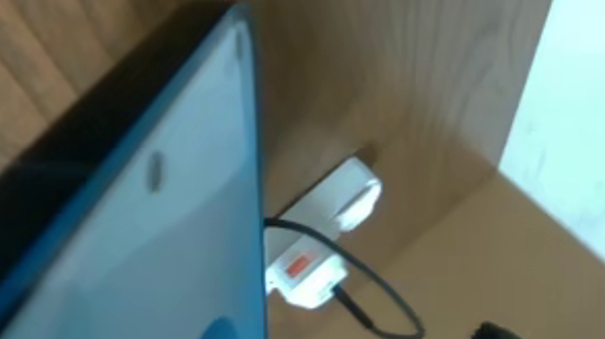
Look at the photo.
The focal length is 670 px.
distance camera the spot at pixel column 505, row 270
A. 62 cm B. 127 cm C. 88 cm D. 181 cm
C
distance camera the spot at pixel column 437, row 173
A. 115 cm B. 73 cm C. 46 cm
B
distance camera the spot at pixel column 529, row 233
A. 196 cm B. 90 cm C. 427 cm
B
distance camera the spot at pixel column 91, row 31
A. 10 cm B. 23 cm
B
